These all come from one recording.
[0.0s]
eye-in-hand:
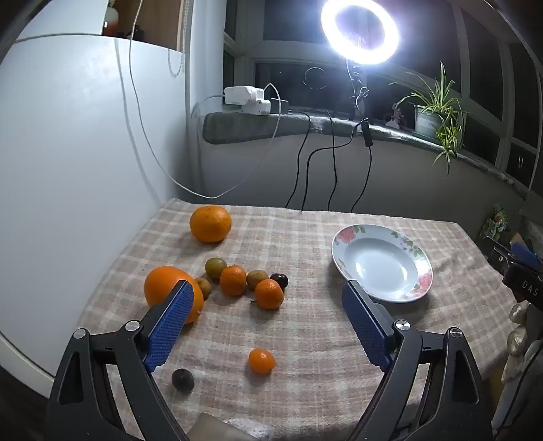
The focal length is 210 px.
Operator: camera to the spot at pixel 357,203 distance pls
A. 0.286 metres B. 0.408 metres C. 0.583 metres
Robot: C. 0.583 metres
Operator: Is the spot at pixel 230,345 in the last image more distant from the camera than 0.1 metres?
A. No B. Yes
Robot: B. Yes
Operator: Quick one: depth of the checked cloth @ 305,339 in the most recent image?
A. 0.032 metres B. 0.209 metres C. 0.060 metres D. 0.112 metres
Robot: B. 0.209 metres
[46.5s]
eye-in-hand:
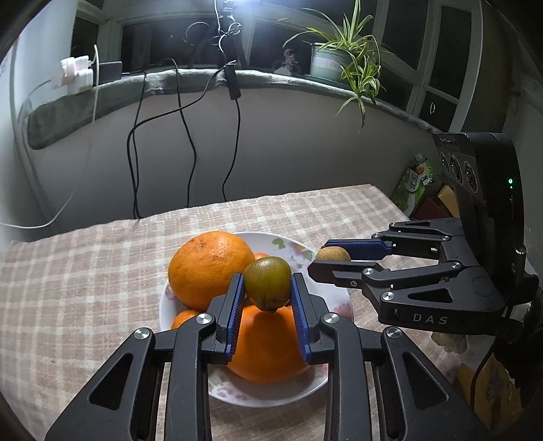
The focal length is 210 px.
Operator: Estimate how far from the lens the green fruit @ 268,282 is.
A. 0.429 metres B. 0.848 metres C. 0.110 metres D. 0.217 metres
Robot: C. 0.110 metres
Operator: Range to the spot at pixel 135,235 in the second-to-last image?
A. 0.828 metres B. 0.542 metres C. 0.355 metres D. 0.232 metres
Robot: C. 0.355 metres
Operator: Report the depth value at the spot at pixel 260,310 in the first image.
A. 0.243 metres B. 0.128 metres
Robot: A. 0.243 metres
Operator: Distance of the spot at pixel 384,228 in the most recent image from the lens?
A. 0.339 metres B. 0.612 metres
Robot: A. 0.339 metres
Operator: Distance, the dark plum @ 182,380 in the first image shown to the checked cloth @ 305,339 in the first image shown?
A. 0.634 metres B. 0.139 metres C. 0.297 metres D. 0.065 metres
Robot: B. 0.139 metres
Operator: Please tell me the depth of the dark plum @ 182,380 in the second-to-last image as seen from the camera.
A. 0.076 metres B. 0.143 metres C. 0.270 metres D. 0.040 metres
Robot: B. 0.143 metres
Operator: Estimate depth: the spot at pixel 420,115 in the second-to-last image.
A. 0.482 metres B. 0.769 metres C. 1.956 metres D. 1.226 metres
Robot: A. 0.482 metres
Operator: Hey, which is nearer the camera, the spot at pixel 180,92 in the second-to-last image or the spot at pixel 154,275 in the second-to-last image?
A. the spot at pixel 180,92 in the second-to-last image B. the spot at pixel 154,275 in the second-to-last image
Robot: B. the spot at pixel 154,275 in the second-to-last image
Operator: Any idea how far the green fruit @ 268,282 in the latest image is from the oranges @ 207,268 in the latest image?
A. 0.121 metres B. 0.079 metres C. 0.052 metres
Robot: C. 0.052 metres
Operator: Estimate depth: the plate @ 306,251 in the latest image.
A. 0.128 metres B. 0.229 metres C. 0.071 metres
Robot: B. 0.229 metres
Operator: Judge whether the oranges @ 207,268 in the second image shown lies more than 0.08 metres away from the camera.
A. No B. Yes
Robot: B. Yes
